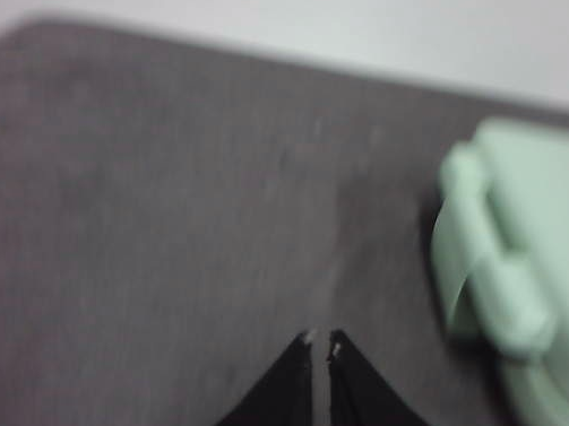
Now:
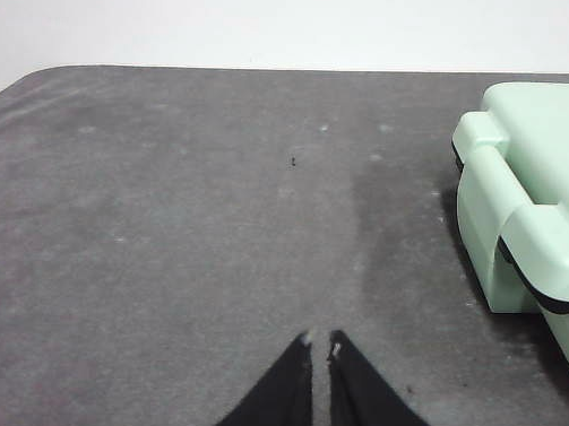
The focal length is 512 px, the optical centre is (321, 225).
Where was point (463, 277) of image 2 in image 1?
[427, 298]
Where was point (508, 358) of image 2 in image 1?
[456, 382]
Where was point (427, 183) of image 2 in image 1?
[407, 201]
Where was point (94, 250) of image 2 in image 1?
[80, 219]
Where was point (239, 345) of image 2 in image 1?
[212, 335]
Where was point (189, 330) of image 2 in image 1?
[166, 314]
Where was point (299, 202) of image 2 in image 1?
[284, 200]
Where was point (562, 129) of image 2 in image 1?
[540, 179]
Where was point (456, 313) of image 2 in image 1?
[416, 332]
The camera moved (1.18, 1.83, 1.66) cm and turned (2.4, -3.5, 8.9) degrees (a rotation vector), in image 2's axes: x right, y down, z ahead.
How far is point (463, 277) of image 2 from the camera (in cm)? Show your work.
Match in image 1: (427, 298)
Lens distortion: small
Without the rotation = (427, 298) rotated by (-2.4, 3.5, -8.9) degrees = (473, 301)
Disparity in y = 301 - 277 = 24 px
Pixels from centre = 301 - 225 = 76 px
Depth = (focal length * move down - pixels from centre * move ahead) / disparity = (512 * 1.83 - 76 * 1.66) / 24 = (936.96 - 126.16) / 24 = 810.8 / 24 = 33.8 cm
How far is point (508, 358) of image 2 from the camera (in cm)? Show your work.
Match in image 1: (456, 382)
Lens distortion: small
Without the rotation = (456, 382) rotated by (-2.4, 3.5, -8.9) degrees = (517, 383)
Disparity in y = 383 - 358 = 25 px
Pixels from centre = 383 - 225 = 158 px
Depth = (focal length * move down - pixels from centre * move ahead) / disparity = (512 * 1.83 - 158 * 1.66) / 25 = (936.96 - 262.28) / 25 = 674.68 / 25 = 27.0 cm
